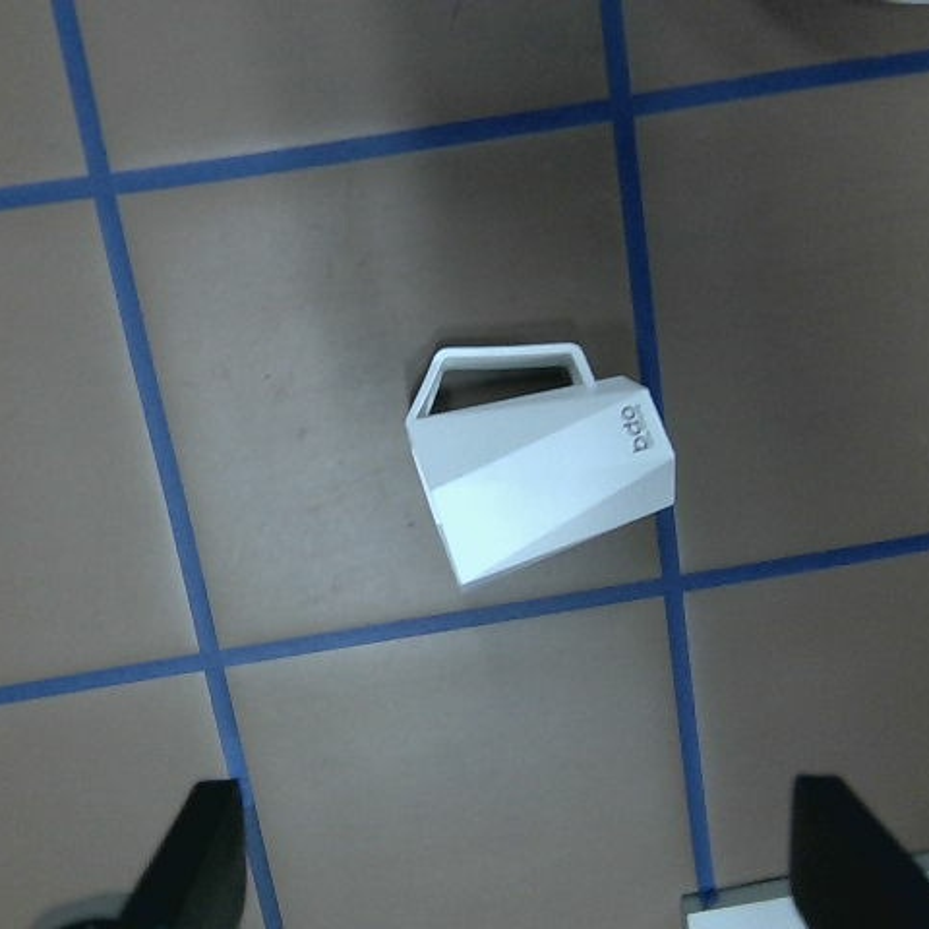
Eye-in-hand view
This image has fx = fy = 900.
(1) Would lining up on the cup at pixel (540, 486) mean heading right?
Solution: yes
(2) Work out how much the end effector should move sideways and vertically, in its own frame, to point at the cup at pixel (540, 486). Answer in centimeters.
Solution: right by 2.5, up by 2.6
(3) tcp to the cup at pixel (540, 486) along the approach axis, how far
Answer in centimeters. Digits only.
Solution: 22.1
